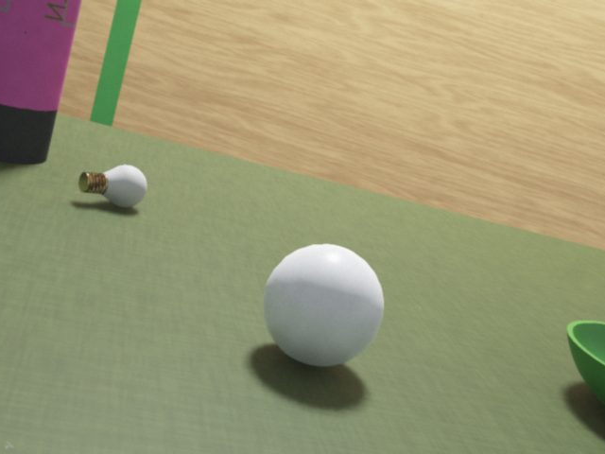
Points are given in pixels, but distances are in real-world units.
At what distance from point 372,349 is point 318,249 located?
8.3 centimetres

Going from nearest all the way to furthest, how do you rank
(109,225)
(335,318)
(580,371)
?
1. (335,318)
2. (580,371)
3. (109,225)

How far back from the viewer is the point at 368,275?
15.07 inches

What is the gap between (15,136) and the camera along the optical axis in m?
0.586

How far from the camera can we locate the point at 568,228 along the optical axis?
2.805 m

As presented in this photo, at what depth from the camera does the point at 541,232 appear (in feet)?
9.267

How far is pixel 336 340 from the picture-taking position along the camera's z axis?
1.220ft

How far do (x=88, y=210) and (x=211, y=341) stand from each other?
0.605 feet

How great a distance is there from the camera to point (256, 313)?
1.456ft

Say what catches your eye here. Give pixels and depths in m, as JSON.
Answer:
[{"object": "bulb", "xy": [116, 184], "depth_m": 0.549}, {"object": "ball", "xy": [322, 305], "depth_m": 0.368}]

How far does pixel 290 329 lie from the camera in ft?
1.226

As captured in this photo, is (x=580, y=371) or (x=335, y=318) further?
(x=580, y=371)

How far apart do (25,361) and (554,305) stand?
0.442 m

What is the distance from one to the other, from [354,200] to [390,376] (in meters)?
0.423

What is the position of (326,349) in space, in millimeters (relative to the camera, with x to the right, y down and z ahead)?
(11, 54, 374)

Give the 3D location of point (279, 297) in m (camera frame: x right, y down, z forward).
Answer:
(-0.010, 0.031, 0.377)

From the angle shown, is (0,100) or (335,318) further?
(0,100)

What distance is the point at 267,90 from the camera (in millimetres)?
2923
